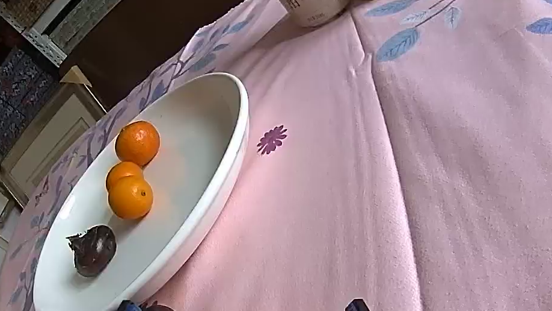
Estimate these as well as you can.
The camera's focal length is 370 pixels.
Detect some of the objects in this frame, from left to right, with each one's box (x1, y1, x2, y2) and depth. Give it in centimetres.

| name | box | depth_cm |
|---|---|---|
| dark brown water chestnut | [68, 225, 117, 278] | 27.7 |
| orange fruit | [106, 161, 143, 190] | 31.0 |
| orange fruit | [108, 175, 153, 219] | 28.3 |
| orange fruit | [115, 121, 160, 167] | 33.9 |

